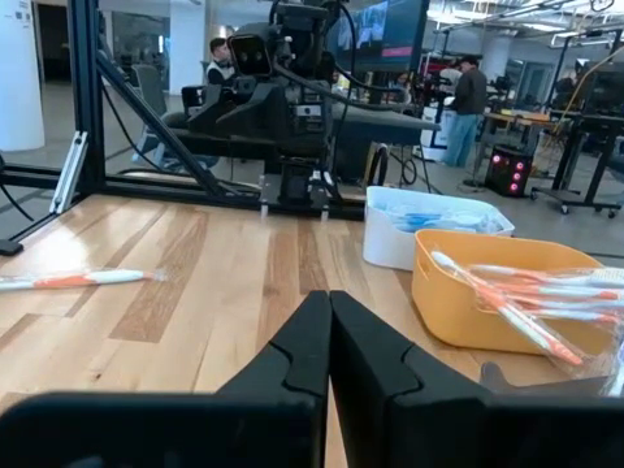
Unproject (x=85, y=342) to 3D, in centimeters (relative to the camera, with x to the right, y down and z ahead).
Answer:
(-20.1, 9.6, 35.9)

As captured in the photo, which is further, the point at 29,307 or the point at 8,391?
the point at 29,307

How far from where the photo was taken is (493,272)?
0.467m

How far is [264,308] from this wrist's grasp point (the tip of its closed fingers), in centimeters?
35.4

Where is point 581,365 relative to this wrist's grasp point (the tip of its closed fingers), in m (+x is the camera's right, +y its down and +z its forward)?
(0.210, 0.087, 0.235)

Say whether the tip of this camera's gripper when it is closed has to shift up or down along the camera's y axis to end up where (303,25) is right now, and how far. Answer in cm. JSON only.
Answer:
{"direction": "up", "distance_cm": 25.5}

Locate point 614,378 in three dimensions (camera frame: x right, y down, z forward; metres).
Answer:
(0.222, 0.107, 0.318)

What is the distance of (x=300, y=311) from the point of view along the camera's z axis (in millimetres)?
91

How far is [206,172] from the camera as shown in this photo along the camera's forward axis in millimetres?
743

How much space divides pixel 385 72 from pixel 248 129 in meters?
0.789

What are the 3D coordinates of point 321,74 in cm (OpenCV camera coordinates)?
(1.1, -19.8, 52.5)

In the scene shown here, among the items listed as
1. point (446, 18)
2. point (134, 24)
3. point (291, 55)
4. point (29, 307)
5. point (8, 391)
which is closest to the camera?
point (8, 391)

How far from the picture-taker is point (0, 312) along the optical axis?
38.0 centimetres

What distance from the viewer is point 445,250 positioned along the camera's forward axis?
525 mm

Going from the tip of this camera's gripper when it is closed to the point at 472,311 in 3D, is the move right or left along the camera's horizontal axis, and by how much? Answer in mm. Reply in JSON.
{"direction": "right", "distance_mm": 148}

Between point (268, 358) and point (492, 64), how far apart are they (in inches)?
198.01

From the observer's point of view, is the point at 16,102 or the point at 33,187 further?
the point at 16,102

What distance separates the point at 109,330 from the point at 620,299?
0.466 metres

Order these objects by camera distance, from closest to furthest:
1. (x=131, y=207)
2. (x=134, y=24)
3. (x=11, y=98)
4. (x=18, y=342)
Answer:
(x=18, y=342) < (x=131, y=207) < (x=11, y=98) < (x=134, y=24)

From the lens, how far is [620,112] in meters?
3.780

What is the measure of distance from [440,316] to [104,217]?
50.5 centimetres

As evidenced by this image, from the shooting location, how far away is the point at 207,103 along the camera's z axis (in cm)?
44.0

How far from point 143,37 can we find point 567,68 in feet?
13.435

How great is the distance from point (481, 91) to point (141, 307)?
4.518 meters

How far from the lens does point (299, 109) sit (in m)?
0.443

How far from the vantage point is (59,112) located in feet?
13.897

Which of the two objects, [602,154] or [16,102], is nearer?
[16,102]
